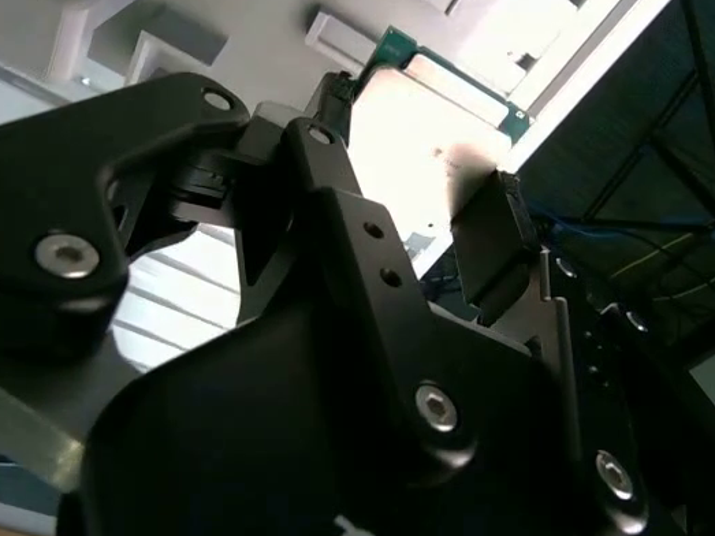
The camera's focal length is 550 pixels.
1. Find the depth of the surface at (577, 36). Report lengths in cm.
That's 28.0 cm.
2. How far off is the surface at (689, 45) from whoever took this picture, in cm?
Somewhere near 104.5 cm.
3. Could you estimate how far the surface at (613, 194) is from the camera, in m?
Maybe 1.260 m.
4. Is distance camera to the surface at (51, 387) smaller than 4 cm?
nope
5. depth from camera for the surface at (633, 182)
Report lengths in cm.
Looks like 123.7 cm.
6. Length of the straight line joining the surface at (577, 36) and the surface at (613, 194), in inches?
Estimated: 43.2 in.
